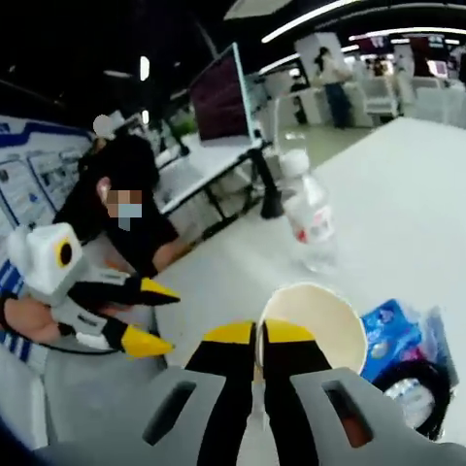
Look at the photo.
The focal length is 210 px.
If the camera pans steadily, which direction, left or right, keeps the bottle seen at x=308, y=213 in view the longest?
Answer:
Right.
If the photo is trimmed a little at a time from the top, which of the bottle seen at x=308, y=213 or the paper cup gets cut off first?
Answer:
The bottle.
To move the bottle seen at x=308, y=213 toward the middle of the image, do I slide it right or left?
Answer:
Left.
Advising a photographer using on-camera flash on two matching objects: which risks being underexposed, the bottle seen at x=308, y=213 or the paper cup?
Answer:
The bottle.
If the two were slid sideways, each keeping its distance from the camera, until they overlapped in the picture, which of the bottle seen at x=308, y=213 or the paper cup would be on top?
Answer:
The paper cup.
